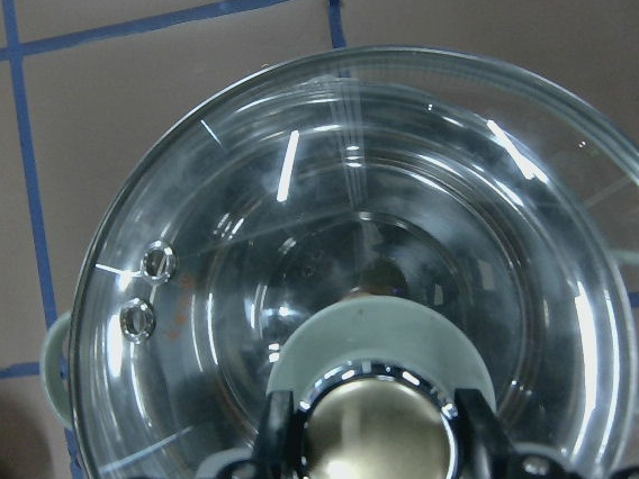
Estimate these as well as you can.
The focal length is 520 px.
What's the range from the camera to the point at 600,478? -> 20 centimeters.
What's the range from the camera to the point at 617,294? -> 21 centimeters.
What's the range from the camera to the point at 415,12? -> 35 centimeters.
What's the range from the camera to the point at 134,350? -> 22 centimeters.
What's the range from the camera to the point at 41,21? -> 39 centimeters.
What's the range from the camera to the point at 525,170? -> 22 centimeters.
